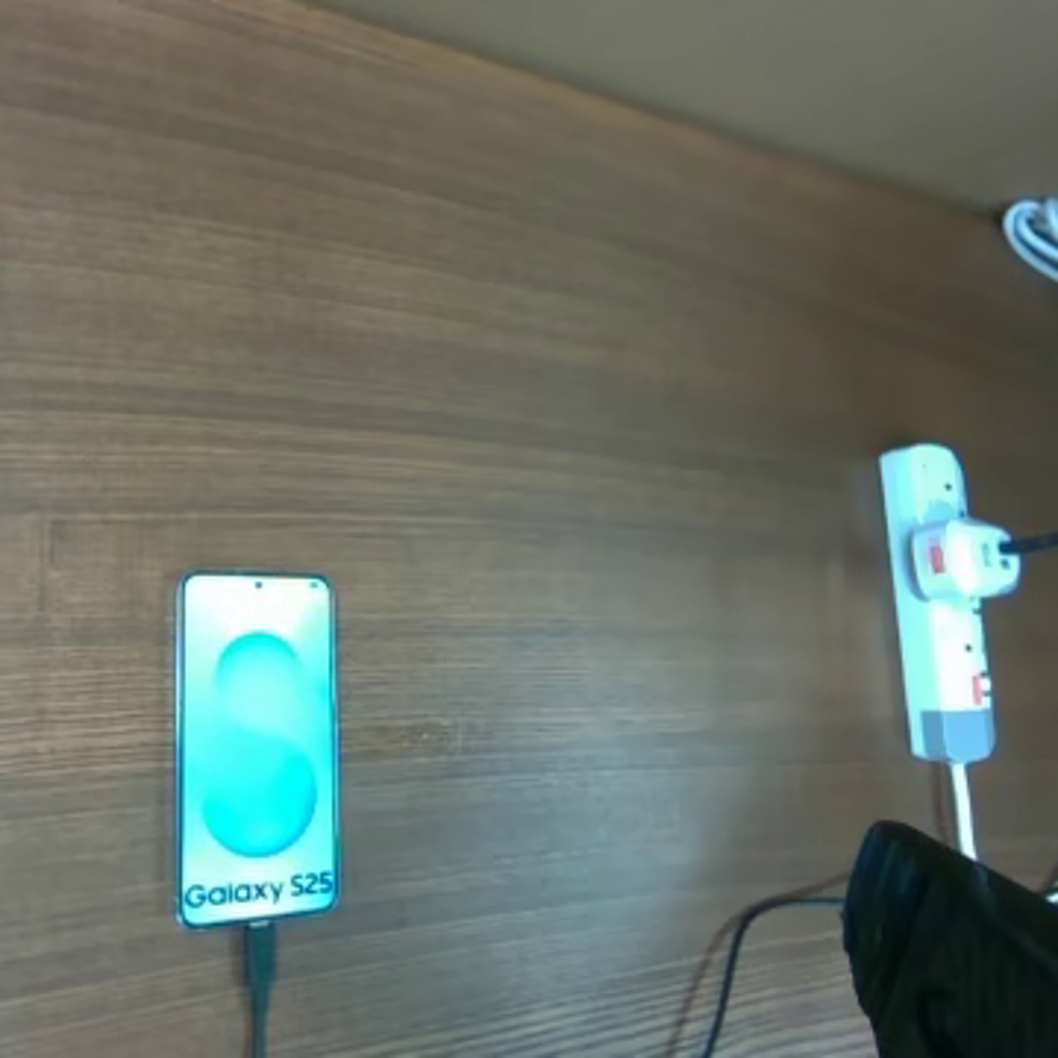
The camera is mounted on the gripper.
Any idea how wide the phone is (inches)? 2.7
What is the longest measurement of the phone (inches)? 5.7
